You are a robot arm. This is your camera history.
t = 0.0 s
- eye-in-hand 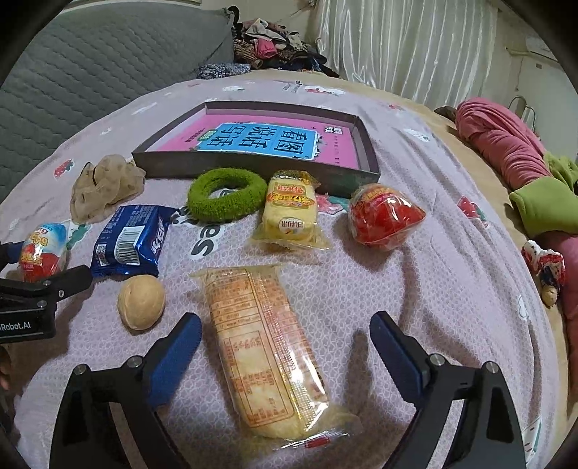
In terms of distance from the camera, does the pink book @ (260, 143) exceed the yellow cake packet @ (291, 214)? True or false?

true

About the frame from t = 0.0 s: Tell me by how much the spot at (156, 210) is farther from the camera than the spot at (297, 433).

3.3 inches

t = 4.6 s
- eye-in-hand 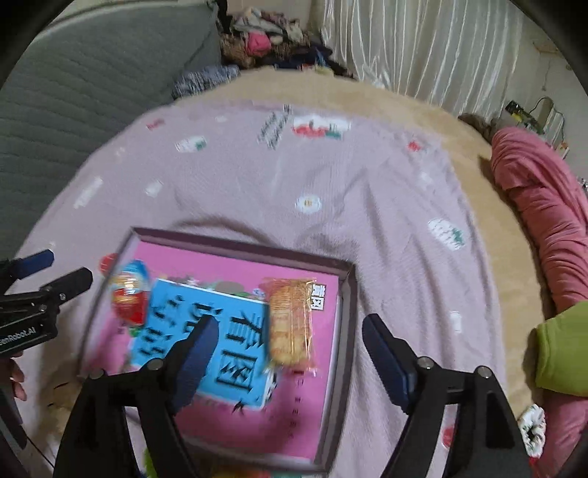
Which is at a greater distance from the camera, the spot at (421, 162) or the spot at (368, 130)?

the spot at (368, 130)

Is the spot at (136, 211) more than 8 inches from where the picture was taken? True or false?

true

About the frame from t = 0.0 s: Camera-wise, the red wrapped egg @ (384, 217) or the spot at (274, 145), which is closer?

the red wrapped egg @ (384, 217)

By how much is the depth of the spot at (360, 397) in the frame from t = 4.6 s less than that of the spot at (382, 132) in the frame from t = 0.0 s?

6.7 inches

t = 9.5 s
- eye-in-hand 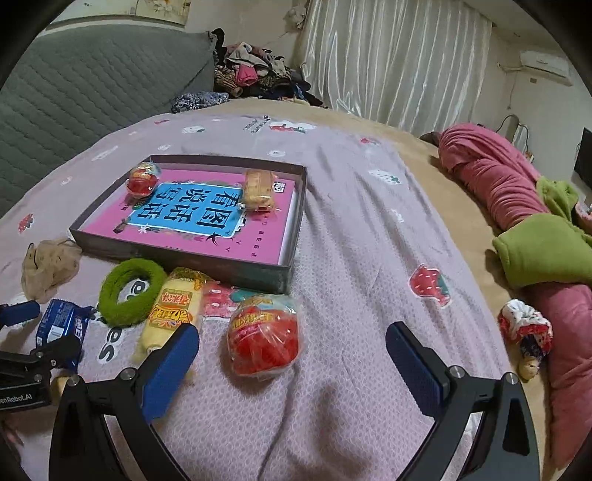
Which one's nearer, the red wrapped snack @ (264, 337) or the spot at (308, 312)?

the red wrapped snack @ (264, 337)

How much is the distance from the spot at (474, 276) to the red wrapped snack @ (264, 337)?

13.2 inches

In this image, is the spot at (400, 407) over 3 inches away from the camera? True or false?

true

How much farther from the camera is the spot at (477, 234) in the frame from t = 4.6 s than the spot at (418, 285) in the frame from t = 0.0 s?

6.7 inches

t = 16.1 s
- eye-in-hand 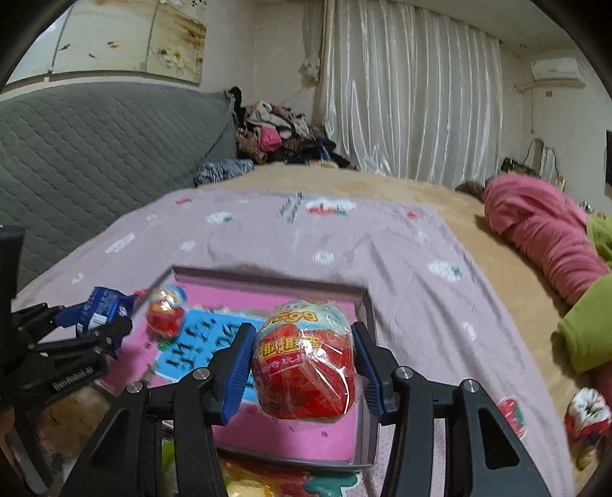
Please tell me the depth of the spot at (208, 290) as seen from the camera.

13.1 inches

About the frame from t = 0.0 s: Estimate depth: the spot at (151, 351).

2.7 inches

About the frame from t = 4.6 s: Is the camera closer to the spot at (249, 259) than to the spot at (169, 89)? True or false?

true

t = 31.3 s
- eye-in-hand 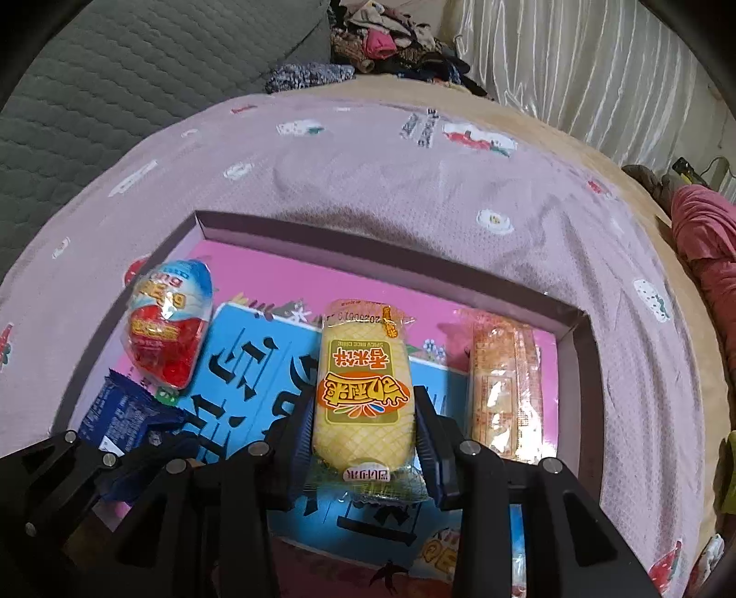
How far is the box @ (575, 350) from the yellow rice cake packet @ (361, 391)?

5.8 inches

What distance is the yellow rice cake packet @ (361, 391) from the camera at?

4.3 inches

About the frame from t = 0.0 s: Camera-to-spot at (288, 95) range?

18.8 inches

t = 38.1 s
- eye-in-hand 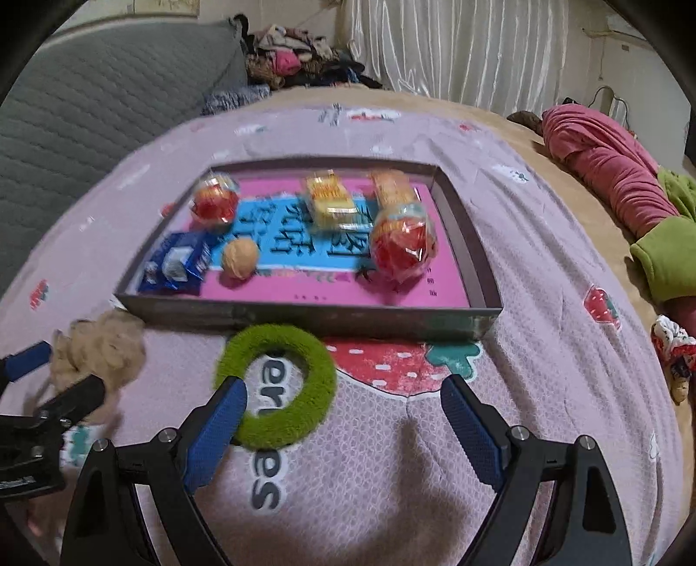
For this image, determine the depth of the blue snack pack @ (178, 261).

7.3 inches

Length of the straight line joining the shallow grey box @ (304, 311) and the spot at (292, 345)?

0.9 inches

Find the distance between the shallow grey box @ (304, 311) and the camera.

6.3 inches

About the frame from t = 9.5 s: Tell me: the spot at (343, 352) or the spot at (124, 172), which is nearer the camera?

the spot at (343, 352)

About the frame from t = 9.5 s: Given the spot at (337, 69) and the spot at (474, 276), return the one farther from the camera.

the spot at (337, 69)

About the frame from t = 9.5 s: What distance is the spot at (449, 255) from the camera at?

11.2 inches

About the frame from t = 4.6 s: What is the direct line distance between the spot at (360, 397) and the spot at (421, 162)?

19.0 inches

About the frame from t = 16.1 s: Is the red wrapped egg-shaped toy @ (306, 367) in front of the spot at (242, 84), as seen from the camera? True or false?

true

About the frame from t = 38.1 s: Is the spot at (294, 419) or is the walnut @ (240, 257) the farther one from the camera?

the walnut @ (240, 257)

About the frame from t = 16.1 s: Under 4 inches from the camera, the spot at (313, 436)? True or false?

false

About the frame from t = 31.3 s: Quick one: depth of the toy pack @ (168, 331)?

4.6 inches

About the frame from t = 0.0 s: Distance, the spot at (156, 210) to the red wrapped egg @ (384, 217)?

6.6 inches

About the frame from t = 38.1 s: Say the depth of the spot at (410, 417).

5.5 inches

